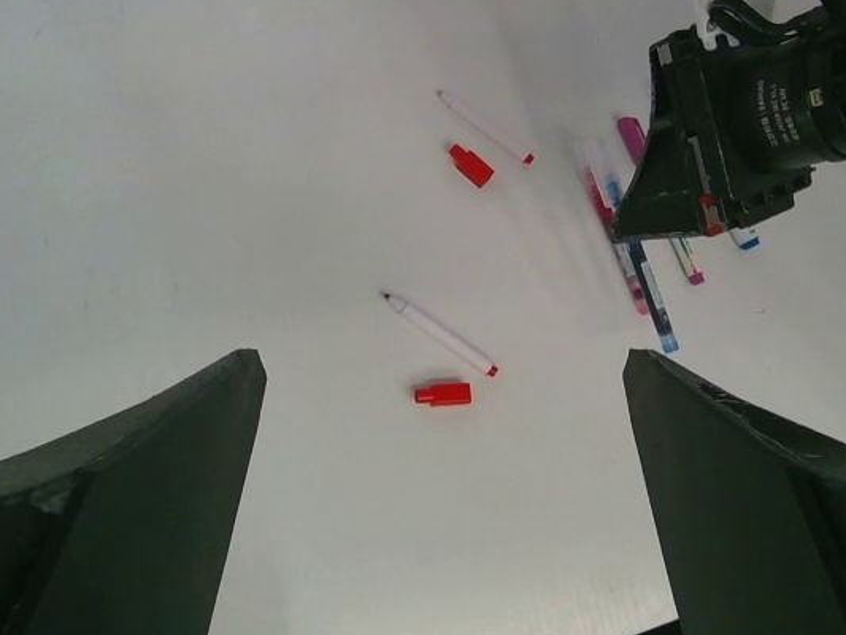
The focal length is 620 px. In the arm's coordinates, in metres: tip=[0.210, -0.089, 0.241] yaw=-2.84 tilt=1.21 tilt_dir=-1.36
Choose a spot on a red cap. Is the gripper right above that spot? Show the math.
Red cap: pixel (438, 396)
Spot straight below the gripper: (352, 441)
Gap right in the picture ≈ 0.051 m
Gap up in the picture ≈ 0.026 m
Picture right, in the arm's axes = (cos(yaw), sin(yaw)) = (cos(-2.84), sin(-2.84)) = (-0.955, -0.297)
Picture up, in the arm's axes = (-sin(yaw), cos(yaw)) = (0.297, -0.955)
Move = gap right × picture right + gap up × picture up = 0.051 × (-0.955, -0.297) + 0.026 × (0.297, -0.955) = (-0.041, -0.040) m
Goal = tip + move = (0.210, -0.089) + (-0.041, -0.040) = (0.169, -0.129) m
Length of the move = √((-0.041)² + (-0.040)²) = 0.057 m
Lined up (within 0.02 m)? 0.057 ≥ 0.02, so no
